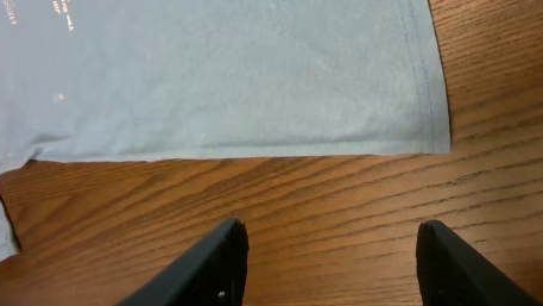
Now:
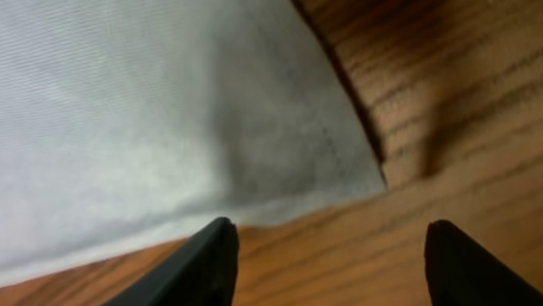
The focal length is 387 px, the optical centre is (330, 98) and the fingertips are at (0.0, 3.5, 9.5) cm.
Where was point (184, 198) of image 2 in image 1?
[347, 131]
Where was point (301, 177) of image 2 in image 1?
[412, 132]
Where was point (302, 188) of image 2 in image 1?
[411, 138]
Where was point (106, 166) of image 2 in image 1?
[318, 103]
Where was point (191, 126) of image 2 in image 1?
[371, 95]
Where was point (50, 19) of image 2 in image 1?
[338, 33]
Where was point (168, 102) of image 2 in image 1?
[367, 81]
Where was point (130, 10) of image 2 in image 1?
[372, 39]
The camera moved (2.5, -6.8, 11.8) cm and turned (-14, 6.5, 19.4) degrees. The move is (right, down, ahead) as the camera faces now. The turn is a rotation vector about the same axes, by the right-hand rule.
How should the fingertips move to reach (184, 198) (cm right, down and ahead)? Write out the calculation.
Same point in image 1: (347, 131)
Lens distortion: small
With the camera's turn undone = (347, 131) rotated by (14, -6.5, -19.4) degrees = (298, 37)
Parallax in y = 37 - 198 = -161 px
Pixels from centre = 37 - 98 = -61 px
Depth = (focal length × move down - pixels from centre × move ahead) / parallax = (387 × (-6.8) - (-61) × 11.8) / (-161) = (-2631.6 - (-719.8)) / (-161) = -1911.8 / (-161) = 11.9 cm
Right of the camera = (x - centre x) × depth / focal length = (184 - 330) × 11.9 / 387 = -4.5 cm
Down from the camera = (y - centre y) × depth / focal length = (198 - 98) × 11.9 / 387 = 3.1 cm
Offset = (right, down, depth) - fingertips = (-4.5, 3.1, 11.9) - (0.0, 3.5, 9.5) = (-4.5, -0.4, 2.4) cm
Is that point where the fingertips would close? no
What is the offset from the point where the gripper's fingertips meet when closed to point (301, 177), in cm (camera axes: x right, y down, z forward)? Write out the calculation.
Same point in image 1: (412, 132)
Lens distortion: small
With the camera's turn undone = (412, 132) rotated by (14, -6.5, -19.4) degrees = (359, 17)
Parallax in y = 17 - 177 = -160 px
Pixels from centre = 17 - 98 = -81 px
Depth = (focal length × move down - pixels from centre × move ahead) / parallax = (387 × (-6.8) - (-81) × 11.8) / (-160) = (-2631.6 - (-955.8)) / (-160) = -1675.8 / (-160) = 10.5 cm
Right of the camera = (x - centre x) × depth / focal length = (301 - 330) × 10.5 / 387 = -0.8 cm
Down from the camera = (y - centre y) × depth / focal length = (177 - 98) × 10.5 / 387 = 2.1 cm
Offset = (right, down, depth) - fingertips = (-0.8, 2.1, 10.5) - (0.0, 3.5, 9.5) = (-0.8, -1.4, 1.0) cm
Is that point where the fingertips would close? maybe
